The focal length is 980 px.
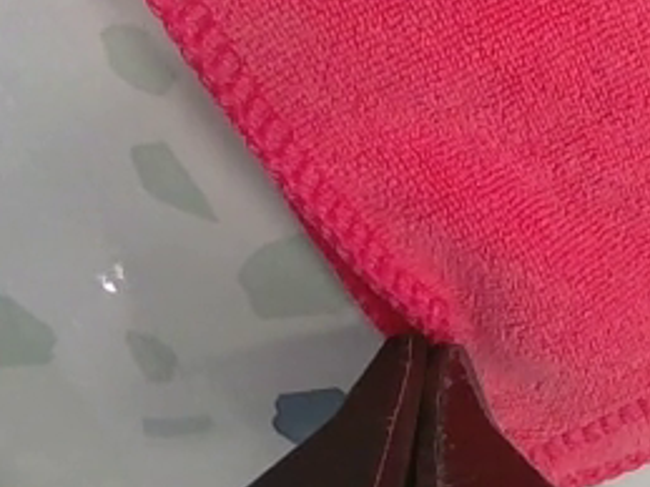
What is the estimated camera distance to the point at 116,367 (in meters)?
0.15

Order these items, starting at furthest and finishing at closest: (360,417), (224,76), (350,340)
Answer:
(350,340) → (224,76) → (360,417)

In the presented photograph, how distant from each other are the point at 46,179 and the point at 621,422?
97 millimetres

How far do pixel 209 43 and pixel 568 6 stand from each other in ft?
0.16

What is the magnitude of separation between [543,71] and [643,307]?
0.04 m

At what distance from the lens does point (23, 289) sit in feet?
0.49

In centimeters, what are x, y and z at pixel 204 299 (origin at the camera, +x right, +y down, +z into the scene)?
(-1.7, 0.8, 15.2)

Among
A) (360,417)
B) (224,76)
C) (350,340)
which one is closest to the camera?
(360,417)

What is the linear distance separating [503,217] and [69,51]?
0.06 metres

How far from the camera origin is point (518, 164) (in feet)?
0.46

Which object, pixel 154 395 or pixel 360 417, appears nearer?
pixel 360 417

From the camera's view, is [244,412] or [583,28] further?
[244,412]

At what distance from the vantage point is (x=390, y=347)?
0.14 meters

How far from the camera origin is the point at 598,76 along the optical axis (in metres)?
0.14

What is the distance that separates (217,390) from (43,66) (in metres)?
0.06

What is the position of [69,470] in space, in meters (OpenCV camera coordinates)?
(-0.039, 0.035, 0.161)

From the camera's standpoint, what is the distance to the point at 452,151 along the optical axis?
140 mm

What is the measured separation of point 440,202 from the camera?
14.2 centimetres

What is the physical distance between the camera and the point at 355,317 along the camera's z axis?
0.15m

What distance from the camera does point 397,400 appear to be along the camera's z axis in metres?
0.12

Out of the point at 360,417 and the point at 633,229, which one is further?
the point at 633,229

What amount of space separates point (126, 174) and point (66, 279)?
0.060 feet

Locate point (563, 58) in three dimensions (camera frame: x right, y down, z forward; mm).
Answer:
(34, -26, 135)
